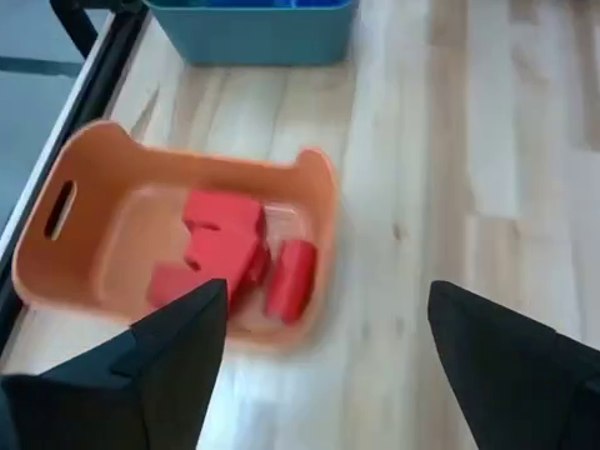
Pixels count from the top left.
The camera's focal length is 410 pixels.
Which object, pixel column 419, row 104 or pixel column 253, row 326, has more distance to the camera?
pixel column 419, row 104
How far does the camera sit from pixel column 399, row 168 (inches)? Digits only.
14.4
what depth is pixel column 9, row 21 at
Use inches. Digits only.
64.4
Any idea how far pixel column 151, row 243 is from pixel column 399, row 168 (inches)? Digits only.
8.9
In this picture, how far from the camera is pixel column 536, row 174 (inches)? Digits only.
14.2
